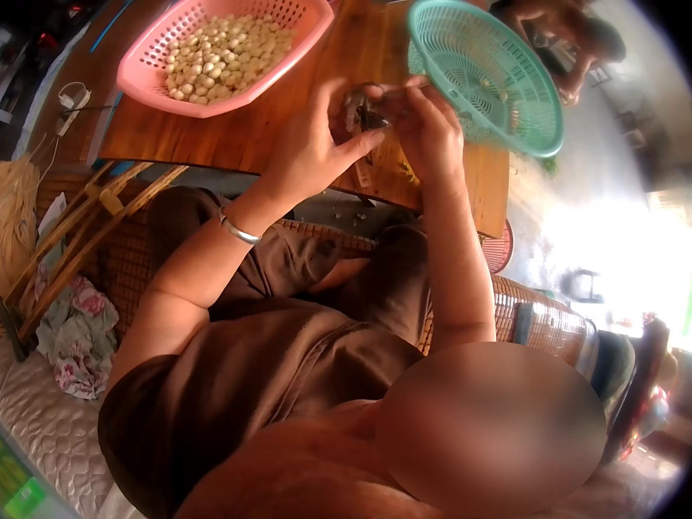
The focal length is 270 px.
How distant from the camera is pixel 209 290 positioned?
0.997ft

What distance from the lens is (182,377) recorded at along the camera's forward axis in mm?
182

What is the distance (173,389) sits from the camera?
166 mm

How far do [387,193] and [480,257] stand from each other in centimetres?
15.0

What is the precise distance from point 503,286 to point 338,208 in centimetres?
64.0

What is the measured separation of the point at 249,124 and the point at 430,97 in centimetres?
23.0

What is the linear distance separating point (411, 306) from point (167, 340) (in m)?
0.406

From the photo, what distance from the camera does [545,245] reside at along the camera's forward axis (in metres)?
1.193

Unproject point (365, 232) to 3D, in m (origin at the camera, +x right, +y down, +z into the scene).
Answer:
(0.073, -0.101, 0.987)

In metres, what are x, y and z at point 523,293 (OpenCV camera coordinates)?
(0.560, 0.099, 0.695)

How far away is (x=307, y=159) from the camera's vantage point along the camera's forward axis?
0.246m

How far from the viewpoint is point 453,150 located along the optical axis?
25.5 centimetres

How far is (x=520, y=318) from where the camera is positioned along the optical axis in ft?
2.188

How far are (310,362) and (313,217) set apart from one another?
0.747 m

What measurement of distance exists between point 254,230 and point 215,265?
0.063 metres

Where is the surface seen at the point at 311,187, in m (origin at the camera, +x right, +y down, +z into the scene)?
(-0.034, -0.073, 0.261)

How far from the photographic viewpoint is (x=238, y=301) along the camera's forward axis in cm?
44.7

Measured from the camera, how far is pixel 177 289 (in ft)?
0.898
